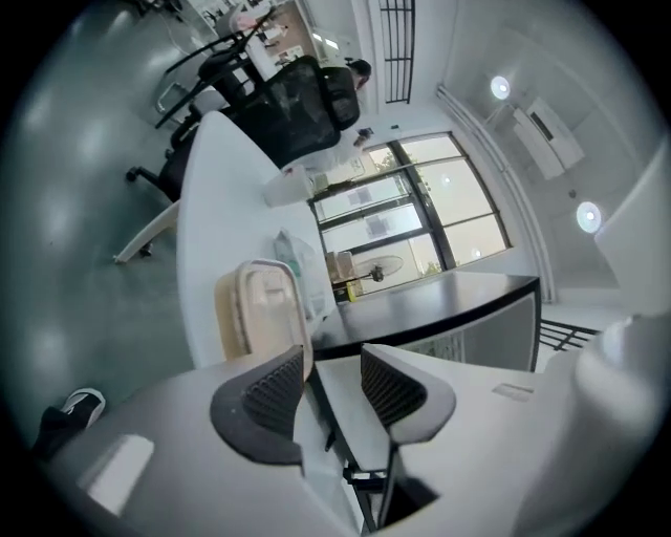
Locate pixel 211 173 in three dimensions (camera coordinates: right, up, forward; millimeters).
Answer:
(-178, 141, 173)

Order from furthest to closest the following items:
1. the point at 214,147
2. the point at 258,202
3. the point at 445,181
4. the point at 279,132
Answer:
1. the point at 445,181
2. the point at 279,132
3. the point at 258,202
4. the point at 214,147

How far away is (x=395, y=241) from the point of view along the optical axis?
10.279 ft

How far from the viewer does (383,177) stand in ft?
10.63

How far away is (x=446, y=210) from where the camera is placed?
9.356ft

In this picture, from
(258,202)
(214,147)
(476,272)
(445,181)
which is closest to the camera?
(214,147)

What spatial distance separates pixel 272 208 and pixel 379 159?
402.8 cm

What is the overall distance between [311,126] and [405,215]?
117.18 inches

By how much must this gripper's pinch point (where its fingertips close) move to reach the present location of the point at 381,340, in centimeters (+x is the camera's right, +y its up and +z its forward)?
(6.3, -5.3, 11.7)

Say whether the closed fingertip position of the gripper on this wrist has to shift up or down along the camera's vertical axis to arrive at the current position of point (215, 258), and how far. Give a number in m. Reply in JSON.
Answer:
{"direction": "up", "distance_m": 0.069}

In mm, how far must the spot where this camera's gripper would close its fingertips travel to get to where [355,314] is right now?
322

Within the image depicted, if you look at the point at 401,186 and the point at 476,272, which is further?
the point at 401,186

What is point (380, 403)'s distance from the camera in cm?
7.0

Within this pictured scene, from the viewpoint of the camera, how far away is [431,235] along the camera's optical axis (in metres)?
2.96

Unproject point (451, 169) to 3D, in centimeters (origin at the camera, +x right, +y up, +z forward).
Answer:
(273.4, 238.8, 284.3)

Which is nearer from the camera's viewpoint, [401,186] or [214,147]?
[214,147]

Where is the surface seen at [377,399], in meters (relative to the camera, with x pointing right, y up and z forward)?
(0.024, -0.071, 0.072)

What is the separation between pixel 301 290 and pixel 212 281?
0.16 m

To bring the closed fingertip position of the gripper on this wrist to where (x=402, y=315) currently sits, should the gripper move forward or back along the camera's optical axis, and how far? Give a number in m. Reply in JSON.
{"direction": "forward", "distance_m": 0.188}

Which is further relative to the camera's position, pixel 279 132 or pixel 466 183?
pixel 466 183

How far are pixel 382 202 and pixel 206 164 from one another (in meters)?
3.56

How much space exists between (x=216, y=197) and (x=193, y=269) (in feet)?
0.37

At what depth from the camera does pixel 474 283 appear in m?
0.32

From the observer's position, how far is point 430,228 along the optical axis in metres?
2.96

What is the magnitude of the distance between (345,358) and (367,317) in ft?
0.46

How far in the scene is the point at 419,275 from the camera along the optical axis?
9.797 feet

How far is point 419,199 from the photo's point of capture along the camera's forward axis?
301.7cm
